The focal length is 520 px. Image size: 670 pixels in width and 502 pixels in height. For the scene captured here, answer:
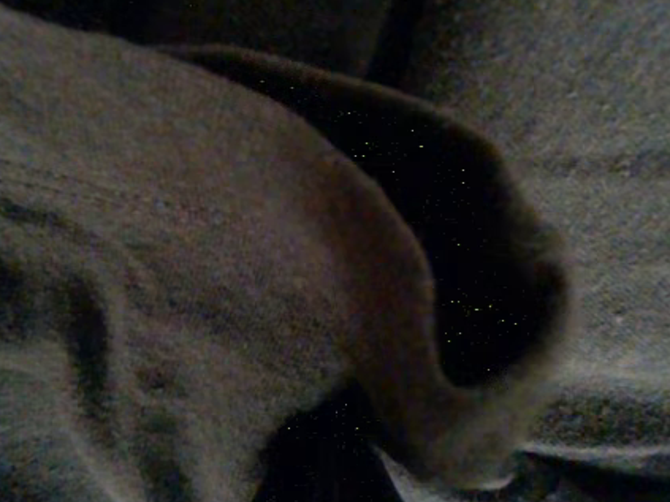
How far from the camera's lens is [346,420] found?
8.3cm

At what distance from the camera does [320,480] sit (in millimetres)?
66

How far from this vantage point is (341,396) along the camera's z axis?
3.59 inches

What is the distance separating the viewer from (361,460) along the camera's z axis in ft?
0.229
